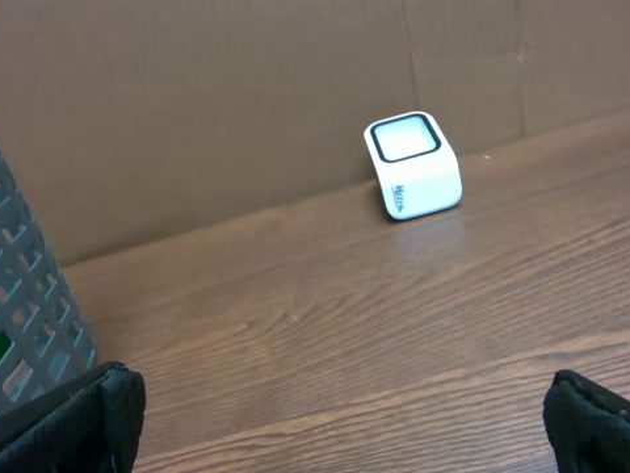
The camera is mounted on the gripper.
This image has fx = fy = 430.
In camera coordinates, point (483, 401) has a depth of 27 centimeters.
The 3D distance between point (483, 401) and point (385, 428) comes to 7 centimeters.
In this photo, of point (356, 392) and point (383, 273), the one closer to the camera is point (356, 392).
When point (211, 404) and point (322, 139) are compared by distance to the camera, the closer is point (211, 404).
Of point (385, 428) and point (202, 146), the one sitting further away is point (202, 146).
